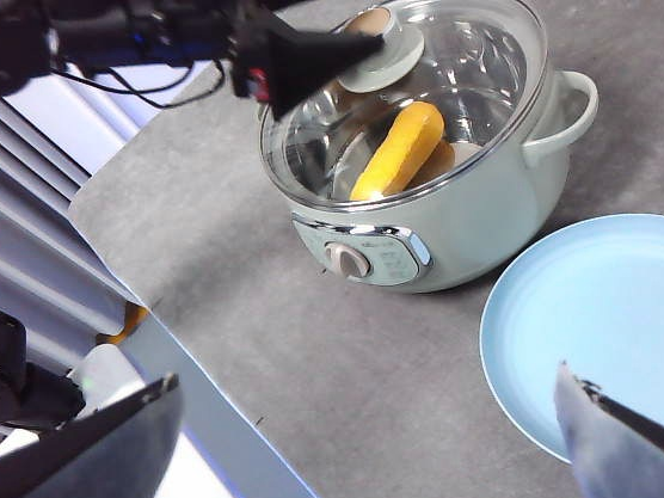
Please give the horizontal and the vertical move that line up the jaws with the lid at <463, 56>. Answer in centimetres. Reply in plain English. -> 7.7 centimetres to the right and 8.7 centimetres up, then it's aligned.
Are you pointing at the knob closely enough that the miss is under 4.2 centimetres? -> nope
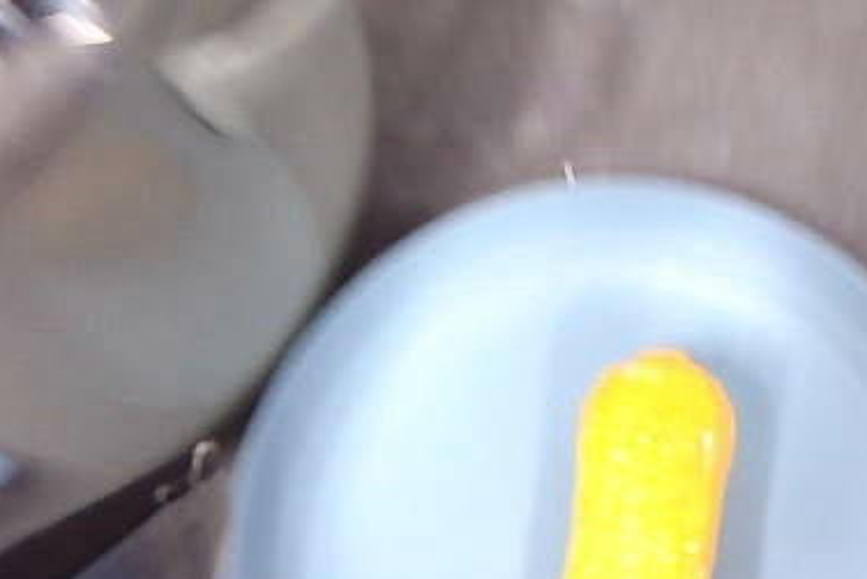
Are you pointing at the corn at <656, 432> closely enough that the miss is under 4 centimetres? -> nope
